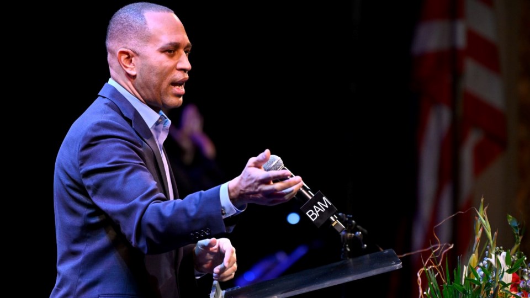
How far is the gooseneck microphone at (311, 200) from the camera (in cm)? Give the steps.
Edges: (270, 156), (341, 232)
Physical span across the view ≈ 19.6 cm
Span in the image = sqrt((341 - 270)^2 + (232 - 156)^2) = 104 px
Focal length ≈ 2570 px
Depth = focal length * physical span / span in the image = 2570 * 19.6 / 104 = 484.3 cm
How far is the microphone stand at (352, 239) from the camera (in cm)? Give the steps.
Edges: (342, 212), (345, 259)
Physical span across the view ≈ 9.3 cm
Span in the image = sqrt((345 - 342)^2 + (259 - 212)^2) = 47 px
Depth = focal length * physical span / span in the image = 2570 * 9.3 / 47 = 508.5 cm
